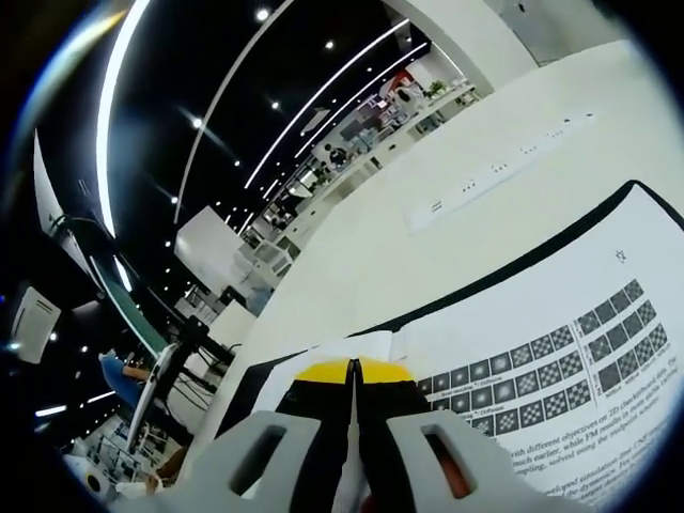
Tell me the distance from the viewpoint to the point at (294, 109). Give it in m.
~3.970 m
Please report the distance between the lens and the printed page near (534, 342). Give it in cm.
~6.2 cm
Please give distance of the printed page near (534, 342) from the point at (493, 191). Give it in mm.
~150 mm
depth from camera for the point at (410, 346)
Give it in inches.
~4.5 in
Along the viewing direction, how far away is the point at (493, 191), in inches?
~6.5 in
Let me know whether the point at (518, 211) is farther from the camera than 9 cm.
yes
